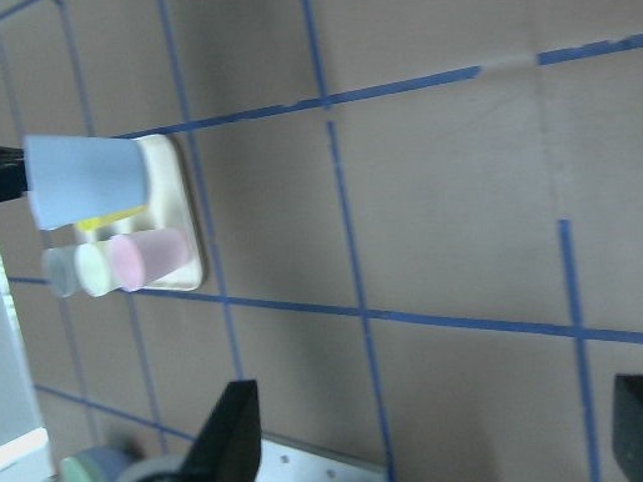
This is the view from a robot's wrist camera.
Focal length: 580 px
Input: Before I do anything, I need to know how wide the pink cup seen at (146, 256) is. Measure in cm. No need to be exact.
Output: Around 7 cm
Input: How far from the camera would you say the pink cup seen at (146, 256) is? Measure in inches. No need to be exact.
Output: Around 29 in
